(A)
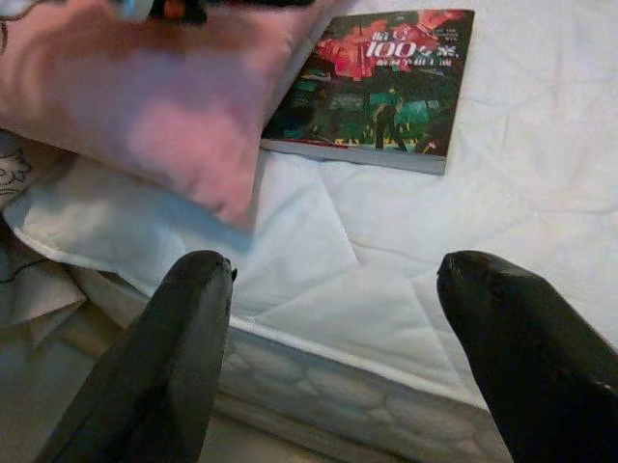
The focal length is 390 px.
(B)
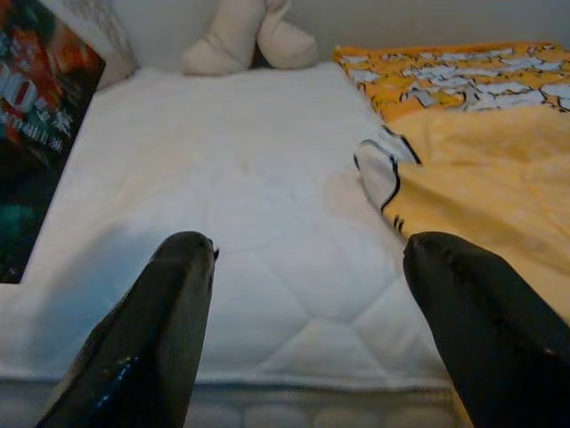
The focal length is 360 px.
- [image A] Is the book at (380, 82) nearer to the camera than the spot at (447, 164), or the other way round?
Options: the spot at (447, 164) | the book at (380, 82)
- the spot at (447, 164)
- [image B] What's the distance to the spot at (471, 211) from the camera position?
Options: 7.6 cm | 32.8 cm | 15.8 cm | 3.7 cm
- 32.8 cm
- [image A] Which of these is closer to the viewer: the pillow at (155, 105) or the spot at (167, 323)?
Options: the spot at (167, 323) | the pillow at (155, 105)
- the spot at (167, 323)
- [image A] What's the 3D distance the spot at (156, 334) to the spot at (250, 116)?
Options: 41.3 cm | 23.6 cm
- 23.6 cm
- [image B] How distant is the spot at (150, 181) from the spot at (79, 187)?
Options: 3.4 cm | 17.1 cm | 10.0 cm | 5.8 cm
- 10.0 cm
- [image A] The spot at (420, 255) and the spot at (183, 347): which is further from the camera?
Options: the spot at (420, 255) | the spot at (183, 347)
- the spot at (420, 255)
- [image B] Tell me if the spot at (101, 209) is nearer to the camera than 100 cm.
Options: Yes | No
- Yes
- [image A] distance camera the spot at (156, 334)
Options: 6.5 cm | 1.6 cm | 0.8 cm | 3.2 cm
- 6.5 cm
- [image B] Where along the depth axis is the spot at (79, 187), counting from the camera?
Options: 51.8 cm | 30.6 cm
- 51.8 cm
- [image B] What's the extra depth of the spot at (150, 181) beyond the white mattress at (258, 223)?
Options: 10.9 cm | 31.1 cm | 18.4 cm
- 10.9 cm
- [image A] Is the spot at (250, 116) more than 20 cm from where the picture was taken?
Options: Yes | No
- Yes
